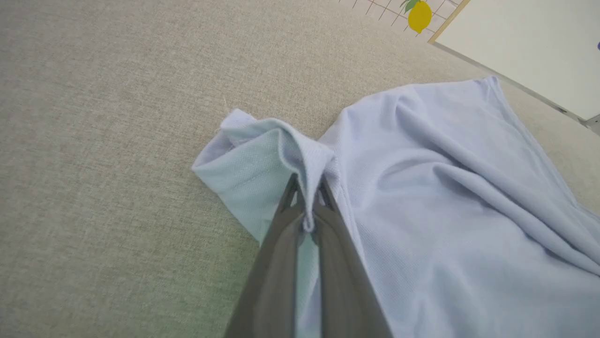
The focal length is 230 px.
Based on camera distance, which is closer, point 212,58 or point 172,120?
point 172,120

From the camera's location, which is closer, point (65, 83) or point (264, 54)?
point (65, 83)

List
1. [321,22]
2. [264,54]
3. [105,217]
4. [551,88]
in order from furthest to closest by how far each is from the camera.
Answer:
[551,88] → [321,22] → [264,54] → [105,217]

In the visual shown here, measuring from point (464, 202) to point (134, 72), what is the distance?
26.8 centimetres

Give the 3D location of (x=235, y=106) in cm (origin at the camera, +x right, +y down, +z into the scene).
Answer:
(-4.8, -4.0, 17.0)

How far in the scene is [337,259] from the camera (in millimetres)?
65

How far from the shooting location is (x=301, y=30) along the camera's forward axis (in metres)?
0.23

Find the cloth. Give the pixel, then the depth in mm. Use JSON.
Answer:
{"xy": [422, 211], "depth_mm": 162}

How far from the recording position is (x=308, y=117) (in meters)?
0.19

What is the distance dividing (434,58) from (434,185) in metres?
0.22

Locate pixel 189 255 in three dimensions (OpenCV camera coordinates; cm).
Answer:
(-6.2, 5.3, 12.5)

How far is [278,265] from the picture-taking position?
0.06 m

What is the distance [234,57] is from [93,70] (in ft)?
0.33

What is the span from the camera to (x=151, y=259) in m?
0.12

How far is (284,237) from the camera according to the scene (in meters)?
0.07

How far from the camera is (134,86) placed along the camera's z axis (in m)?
0.15

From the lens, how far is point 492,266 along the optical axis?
15.3 cm

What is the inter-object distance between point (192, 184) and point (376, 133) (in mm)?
141
